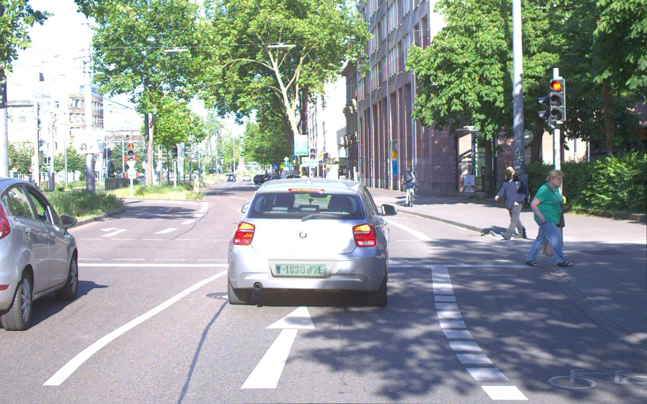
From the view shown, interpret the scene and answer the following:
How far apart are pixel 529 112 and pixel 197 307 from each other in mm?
29969

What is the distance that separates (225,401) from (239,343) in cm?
260

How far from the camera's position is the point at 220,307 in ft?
42.5

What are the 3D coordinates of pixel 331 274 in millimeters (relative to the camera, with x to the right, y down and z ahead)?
(105, 799, 12117)

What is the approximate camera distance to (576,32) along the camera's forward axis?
37.4m

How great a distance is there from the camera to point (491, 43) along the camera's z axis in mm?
42566

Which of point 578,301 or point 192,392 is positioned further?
point 578,301

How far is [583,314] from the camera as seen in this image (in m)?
12.6

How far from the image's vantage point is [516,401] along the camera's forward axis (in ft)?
26.0

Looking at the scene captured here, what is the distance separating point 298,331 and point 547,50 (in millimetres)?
34158

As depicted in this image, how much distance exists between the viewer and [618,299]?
13.6 m

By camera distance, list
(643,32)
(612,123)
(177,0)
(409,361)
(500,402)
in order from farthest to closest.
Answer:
(177,0) → (612,123) → (643,32) → (409,361) → (500,402)

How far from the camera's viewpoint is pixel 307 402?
25.6 ft

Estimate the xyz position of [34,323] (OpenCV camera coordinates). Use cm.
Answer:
(-267, 116, 1073)

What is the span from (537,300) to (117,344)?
216 inches

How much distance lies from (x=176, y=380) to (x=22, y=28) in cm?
2106

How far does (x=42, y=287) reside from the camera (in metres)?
11.2

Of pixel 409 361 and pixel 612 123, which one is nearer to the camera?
pixel 409 361

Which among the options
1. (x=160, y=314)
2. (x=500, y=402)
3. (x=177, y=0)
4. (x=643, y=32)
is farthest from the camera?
(x=177, y=0)

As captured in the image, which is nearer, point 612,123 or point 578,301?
point 578,301

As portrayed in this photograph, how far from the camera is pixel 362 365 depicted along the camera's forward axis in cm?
930

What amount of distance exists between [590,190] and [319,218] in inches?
988

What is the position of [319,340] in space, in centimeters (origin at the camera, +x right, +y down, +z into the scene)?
(-2, 131, 1068)
